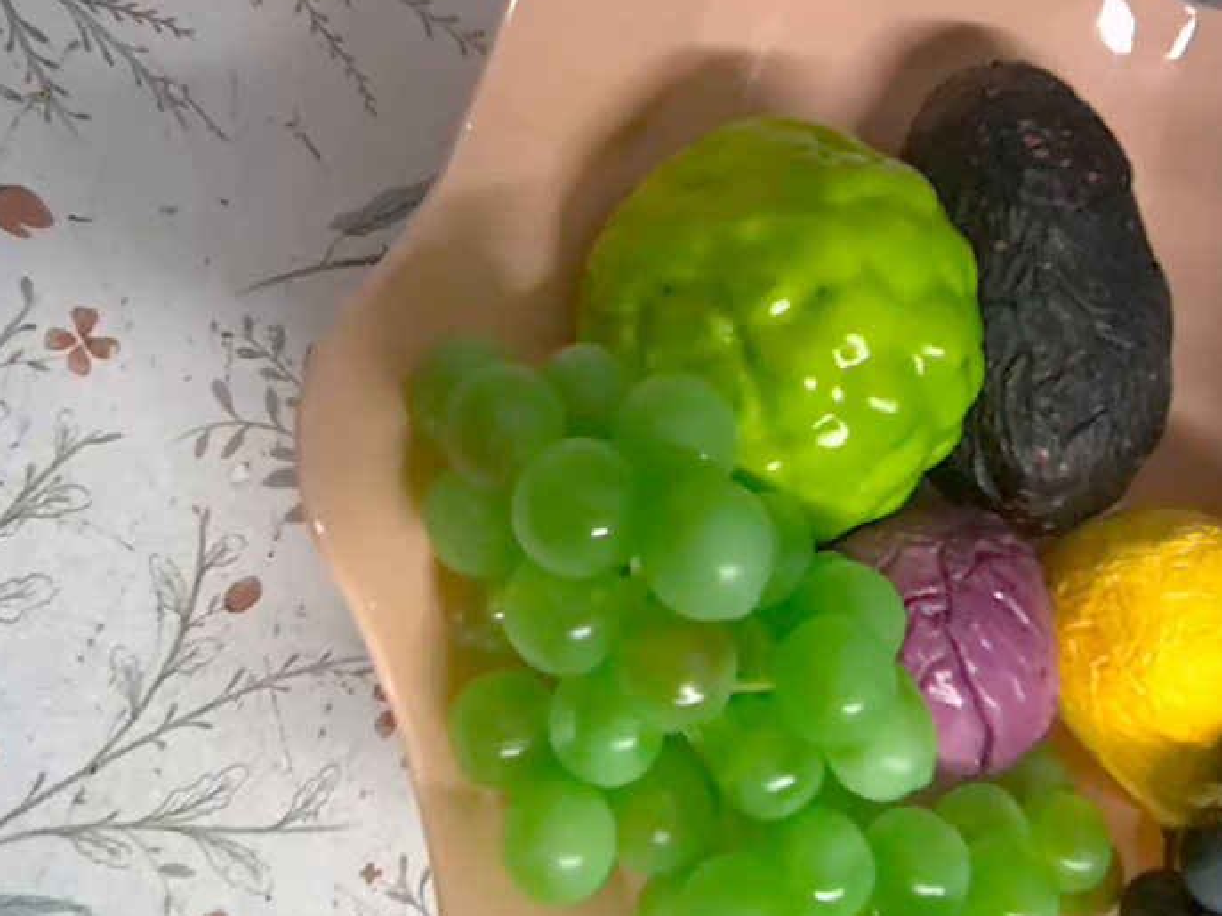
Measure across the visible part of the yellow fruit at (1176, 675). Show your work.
Real span ≈ 5.9 cm
Edge pixels: (1162, 508), (1189, 815)
Apparent span = √((1189 - 1162)² + (815 - 508)²) = 308 px
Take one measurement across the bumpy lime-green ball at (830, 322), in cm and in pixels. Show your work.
Real span ≈ 6.9 cm
Edge pixels: (653, 173), (958, 430)
Apparent span = √((958 - 653)² + (430 - 173)²) = 399 px
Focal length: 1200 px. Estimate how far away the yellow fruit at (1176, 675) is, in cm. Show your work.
Depth = focal length × real span / apparent span = 1200 × 5.9 / 308 = 23.0 cm
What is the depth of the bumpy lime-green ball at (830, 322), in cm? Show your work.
Depth = focal length × real span / apparent span = 1200 × 6.9 / 399 = 20.8 cm
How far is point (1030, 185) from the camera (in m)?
0.23
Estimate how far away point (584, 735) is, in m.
0.18
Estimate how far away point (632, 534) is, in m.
0.16
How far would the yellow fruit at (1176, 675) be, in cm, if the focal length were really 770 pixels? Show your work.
Depth = focal length × real span / apparent span = 770 × 5.9 / 308 = 14.8 cm
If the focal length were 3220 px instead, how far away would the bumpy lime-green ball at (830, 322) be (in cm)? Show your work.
Depth = focal length × real span / apparent span = 3220 × 6.9 / 399 = 55.7 cm
